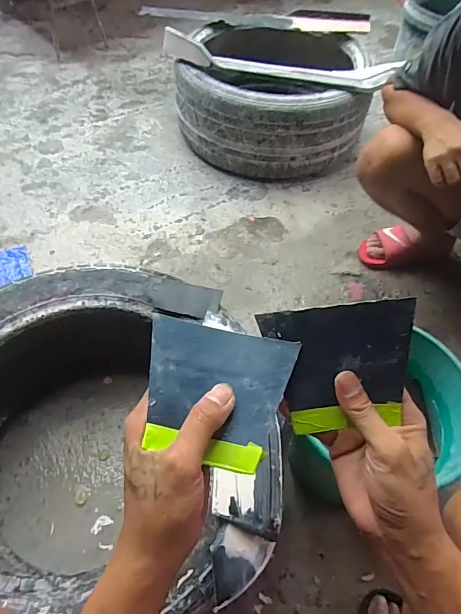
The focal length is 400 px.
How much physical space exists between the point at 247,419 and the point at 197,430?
1.78 inches

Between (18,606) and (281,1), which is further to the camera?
(281,1)

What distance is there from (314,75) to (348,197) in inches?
14.45

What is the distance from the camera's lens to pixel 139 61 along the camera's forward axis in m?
1.719

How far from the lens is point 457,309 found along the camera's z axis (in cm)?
99.2

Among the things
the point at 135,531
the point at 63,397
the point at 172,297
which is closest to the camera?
the point at 135,531

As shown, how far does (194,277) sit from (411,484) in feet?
2.671

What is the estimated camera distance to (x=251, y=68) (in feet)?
3.825

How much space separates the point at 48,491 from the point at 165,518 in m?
0.608

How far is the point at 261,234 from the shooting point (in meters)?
1.141

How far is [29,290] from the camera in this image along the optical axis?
720 mm

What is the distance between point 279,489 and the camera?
0.482 meters

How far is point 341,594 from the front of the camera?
2.142 ft

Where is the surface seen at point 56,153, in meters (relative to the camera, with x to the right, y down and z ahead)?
(-0.574, -0.507, 1.323)

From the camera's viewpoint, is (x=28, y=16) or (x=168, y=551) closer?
(x=168, y=551)

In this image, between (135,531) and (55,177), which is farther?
(55,177)

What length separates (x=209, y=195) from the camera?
1232 millimetres

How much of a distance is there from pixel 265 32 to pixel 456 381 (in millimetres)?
1314

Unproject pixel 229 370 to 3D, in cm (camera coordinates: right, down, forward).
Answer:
(-0.1, 4.9, 30.9)

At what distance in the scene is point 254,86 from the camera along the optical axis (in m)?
1.150

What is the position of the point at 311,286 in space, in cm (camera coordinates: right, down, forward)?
(20.9, -5.2, 104.3)

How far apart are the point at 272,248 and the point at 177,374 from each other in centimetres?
84.7

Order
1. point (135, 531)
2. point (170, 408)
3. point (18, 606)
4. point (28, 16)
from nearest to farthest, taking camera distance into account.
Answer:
point (135, 531) < point (170, 408) < point (18, 606) < point (28, 16)
